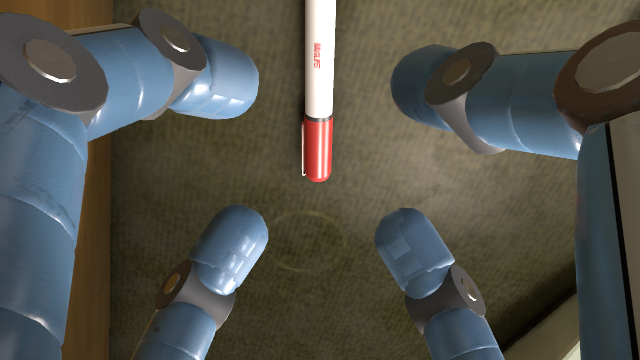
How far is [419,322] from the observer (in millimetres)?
174

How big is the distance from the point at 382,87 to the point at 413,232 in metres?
0.163

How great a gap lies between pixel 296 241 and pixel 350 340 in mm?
131

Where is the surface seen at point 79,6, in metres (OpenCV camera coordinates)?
(-0.113, -0.082, 0.244)

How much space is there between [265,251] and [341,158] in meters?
0.106

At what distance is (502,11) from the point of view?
11.48 inches

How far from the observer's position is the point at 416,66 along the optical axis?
0.138 metres

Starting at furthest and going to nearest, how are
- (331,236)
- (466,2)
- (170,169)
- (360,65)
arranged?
(331,236) → (170,169) → (360,65) → (466,2)

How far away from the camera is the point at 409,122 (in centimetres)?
33.5

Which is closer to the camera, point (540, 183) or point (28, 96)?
point (28, 96)

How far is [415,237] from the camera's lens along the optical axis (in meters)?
0.176

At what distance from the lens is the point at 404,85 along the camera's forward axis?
141 mm

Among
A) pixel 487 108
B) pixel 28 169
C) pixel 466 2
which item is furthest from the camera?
pixel 466 2

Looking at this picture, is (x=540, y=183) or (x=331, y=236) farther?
(x=331, y=236)

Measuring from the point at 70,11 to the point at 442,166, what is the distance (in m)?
0.241

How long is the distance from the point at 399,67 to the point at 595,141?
7.6cm

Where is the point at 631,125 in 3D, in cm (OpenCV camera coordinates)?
(4.4, -0.8, 7.3)

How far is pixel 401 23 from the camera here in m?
0.296

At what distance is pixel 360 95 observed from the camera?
0.324 m

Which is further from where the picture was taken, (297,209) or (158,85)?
(297,209)

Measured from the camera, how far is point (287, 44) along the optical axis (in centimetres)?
30.5

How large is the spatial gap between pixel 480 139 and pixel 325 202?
256 millimetres

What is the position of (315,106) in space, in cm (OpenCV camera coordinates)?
(-0.3, -4.4, 31.0)
